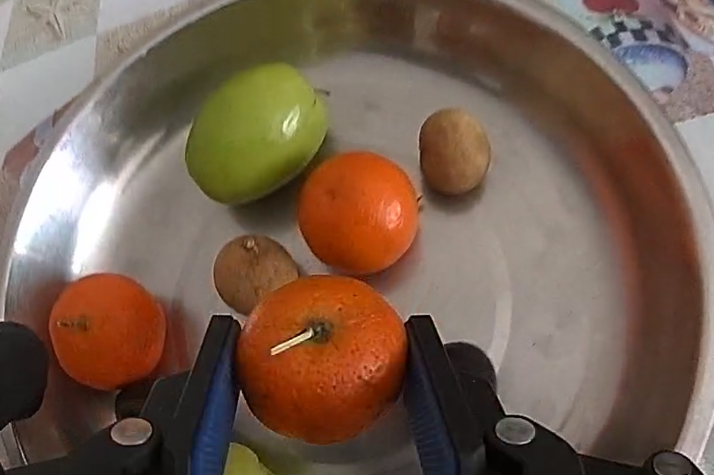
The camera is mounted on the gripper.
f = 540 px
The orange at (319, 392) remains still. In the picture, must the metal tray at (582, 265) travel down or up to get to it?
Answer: down
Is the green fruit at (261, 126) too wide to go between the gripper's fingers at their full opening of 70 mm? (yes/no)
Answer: no
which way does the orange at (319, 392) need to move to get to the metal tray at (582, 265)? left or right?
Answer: right
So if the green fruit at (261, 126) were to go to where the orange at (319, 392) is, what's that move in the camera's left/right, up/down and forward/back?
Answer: right: 17 mm, down: 59 mm and back: 62 mm
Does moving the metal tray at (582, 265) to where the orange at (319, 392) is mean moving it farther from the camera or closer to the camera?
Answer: closer
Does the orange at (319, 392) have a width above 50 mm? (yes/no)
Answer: no
